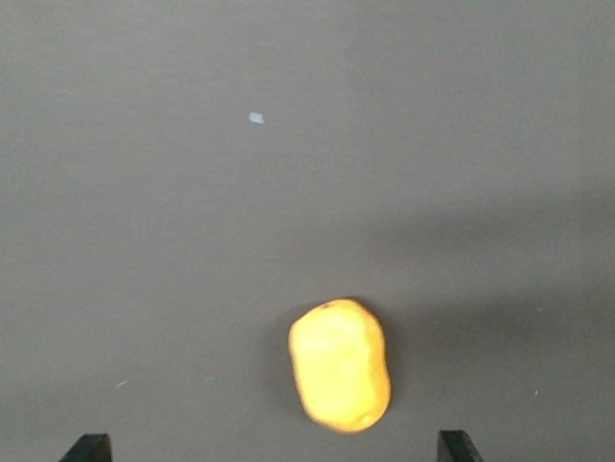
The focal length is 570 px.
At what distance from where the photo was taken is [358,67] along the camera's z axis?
1.207ft

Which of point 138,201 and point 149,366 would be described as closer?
point 138,201

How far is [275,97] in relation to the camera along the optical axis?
374 mm

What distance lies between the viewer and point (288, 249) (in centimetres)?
39.6

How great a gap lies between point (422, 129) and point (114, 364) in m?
0.280

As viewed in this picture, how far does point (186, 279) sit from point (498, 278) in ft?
0.724

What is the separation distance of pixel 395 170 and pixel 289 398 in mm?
186

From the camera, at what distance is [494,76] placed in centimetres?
36.5

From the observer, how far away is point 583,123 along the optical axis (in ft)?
1.209

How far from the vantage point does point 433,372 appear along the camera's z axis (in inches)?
16.21

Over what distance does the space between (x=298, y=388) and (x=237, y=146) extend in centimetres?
16.8

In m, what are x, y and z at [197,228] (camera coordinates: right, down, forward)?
(-0.076, -0.001, 0.395)

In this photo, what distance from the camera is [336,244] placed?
394 millimetres

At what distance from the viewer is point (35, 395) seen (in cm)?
42.9

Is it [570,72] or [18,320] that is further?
[18,320]

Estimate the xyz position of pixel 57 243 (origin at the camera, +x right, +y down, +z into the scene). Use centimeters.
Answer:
(-17.7, 0.9, 40.2)

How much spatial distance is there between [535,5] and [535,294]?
19.0cm

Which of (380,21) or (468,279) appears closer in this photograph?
(380,21)

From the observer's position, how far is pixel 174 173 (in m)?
0.388

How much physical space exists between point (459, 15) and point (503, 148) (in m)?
0.089

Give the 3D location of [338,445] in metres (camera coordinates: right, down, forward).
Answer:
(0.024, 0.165, 0.428)
